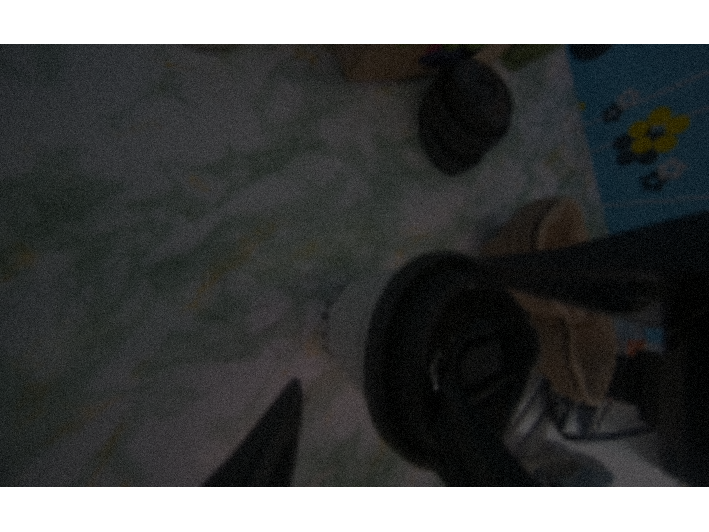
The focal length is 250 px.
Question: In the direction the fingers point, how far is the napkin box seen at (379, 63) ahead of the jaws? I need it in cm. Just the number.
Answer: 20

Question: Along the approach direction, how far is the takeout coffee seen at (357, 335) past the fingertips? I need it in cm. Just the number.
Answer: 2

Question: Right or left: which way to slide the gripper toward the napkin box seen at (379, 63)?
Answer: right

